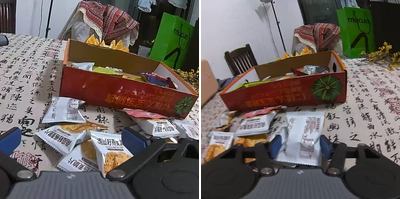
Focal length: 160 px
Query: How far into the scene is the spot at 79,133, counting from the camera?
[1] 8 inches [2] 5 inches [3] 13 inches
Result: 1
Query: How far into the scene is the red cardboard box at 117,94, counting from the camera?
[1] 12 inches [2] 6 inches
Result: 1
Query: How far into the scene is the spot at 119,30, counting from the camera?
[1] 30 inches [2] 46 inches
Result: 2
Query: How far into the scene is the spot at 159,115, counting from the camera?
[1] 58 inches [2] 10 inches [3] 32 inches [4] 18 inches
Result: 2
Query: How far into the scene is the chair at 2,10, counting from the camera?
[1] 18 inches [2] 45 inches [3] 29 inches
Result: 3
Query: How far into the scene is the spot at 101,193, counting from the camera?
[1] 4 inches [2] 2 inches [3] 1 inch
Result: 2
